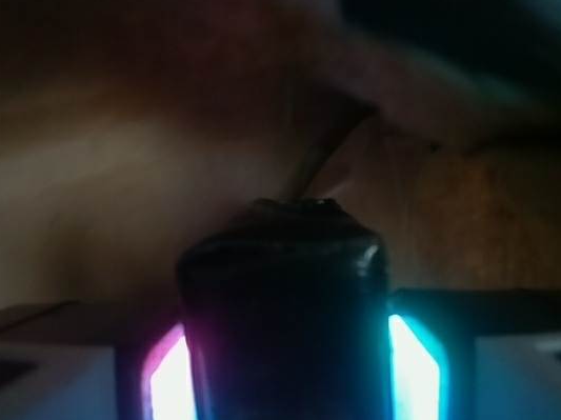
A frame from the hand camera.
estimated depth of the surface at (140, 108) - 100mm
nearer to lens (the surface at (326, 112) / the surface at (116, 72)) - the surface at (116, 72)
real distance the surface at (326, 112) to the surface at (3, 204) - 104mm
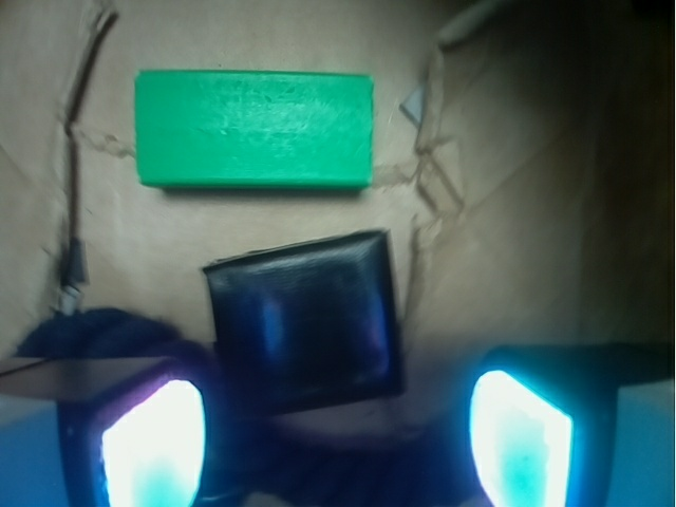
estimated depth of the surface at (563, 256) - 101mm
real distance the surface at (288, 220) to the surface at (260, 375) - 42mm
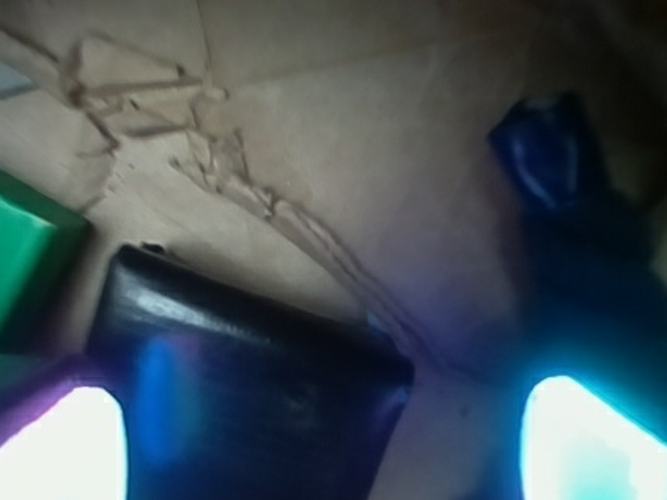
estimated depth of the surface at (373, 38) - 80mm
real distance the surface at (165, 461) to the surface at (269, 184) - 42mm
